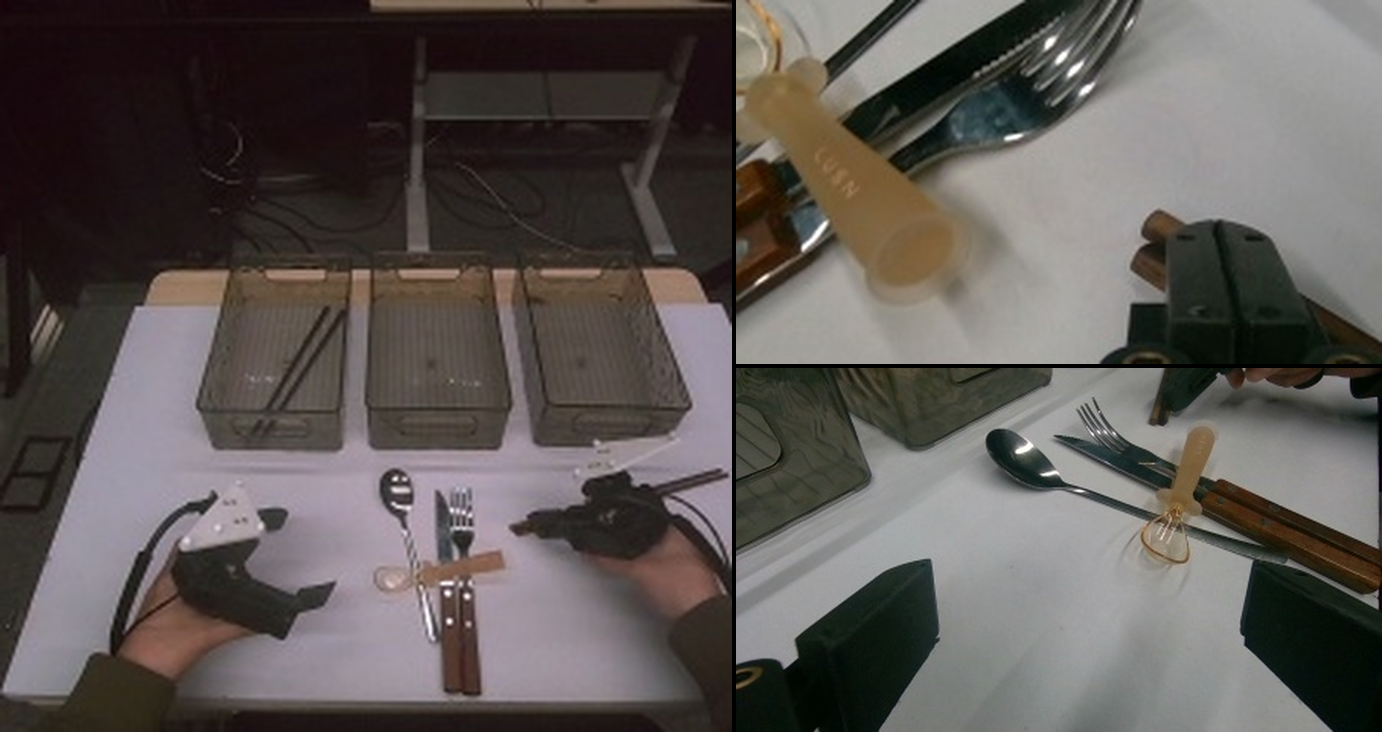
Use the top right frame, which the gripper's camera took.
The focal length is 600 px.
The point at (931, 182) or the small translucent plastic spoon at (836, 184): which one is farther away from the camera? the point at (931, 182)
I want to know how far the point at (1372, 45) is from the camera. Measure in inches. 5in
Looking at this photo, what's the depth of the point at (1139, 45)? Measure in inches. 6in
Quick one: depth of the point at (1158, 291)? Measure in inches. 4in
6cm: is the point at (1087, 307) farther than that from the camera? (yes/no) yes
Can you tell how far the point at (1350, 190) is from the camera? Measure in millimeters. 115mm
